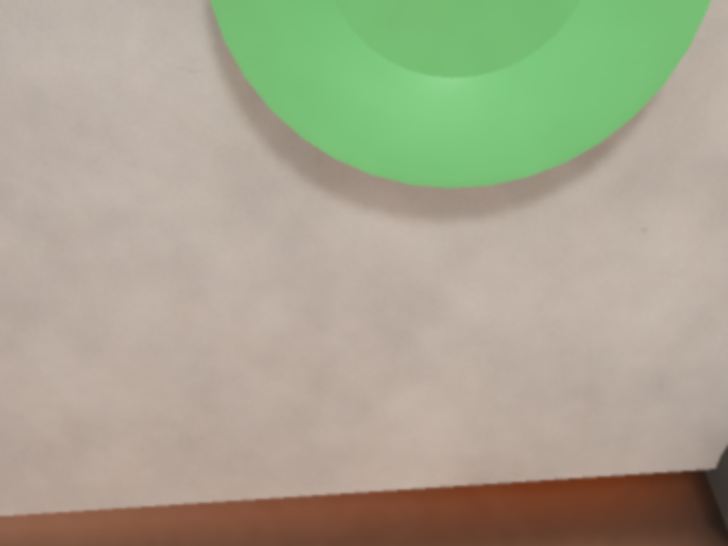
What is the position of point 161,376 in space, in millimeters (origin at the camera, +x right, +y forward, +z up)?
(-79, 354, -41)

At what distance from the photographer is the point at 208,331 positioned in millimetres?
341

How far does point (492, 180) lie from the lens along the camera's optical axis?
0.919 feet

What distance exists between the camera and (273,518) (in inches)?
16.50

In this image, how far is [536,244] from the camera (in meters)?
0.32

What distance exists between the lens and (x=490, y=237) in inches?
12.38

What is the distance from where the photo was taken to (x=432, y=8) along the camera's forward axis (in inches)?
10.39

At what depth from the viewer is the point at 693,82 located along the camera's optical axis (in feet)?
0.92

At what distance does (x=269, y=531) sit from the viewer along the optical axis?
41.3cm

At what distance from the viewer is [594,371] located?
0.35 metres
